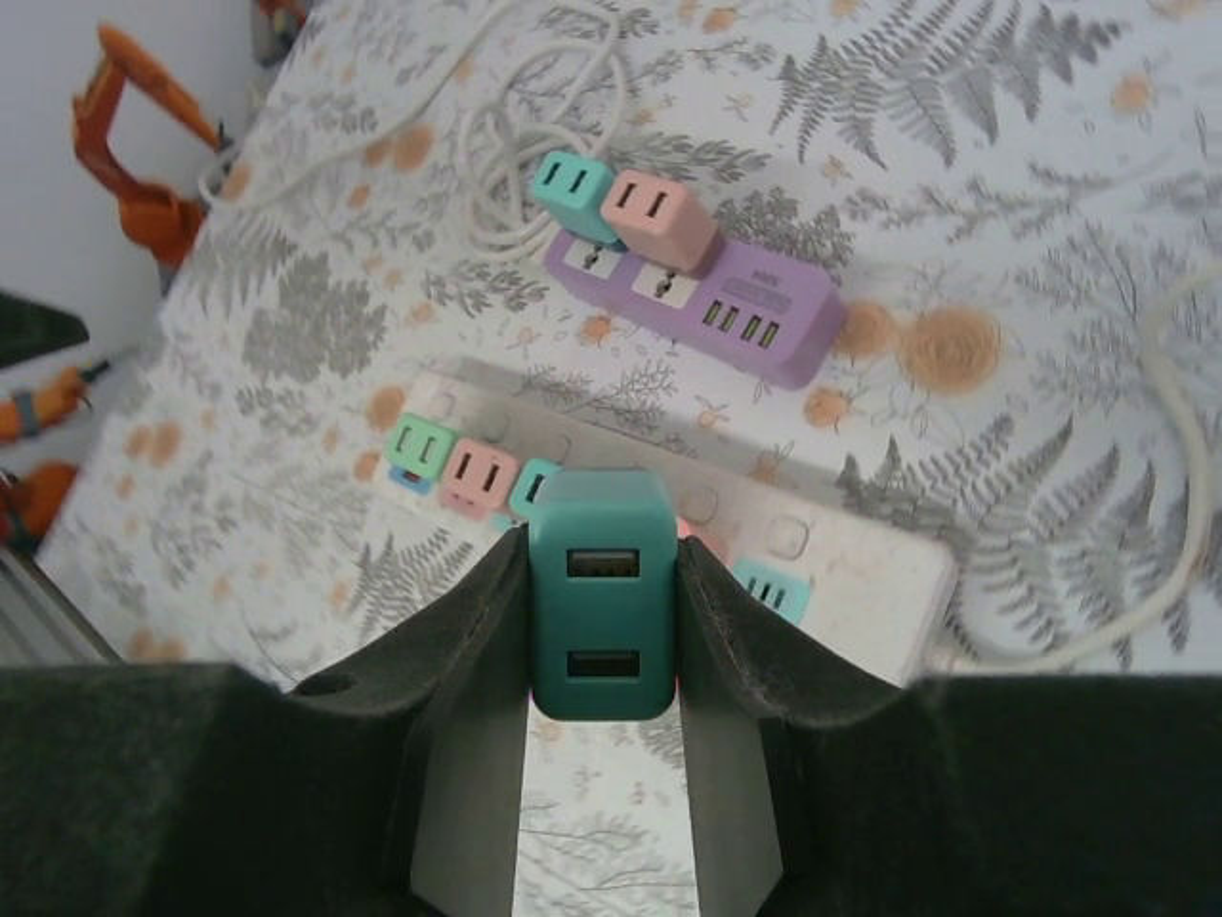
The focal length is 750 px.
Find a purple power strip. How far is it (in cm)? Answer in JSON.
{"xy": [766, 314], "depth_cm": 33.5}
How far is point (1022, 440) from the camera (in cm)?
29.9
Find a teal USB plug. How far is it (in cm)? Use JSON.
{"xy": [604, 533], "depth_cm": 12.9}
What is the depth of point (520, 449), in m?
0.38
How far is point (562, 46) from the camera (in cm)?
49.5
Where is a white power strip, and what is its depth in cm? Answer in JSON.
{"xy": [881, 581], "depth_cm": 28.1}
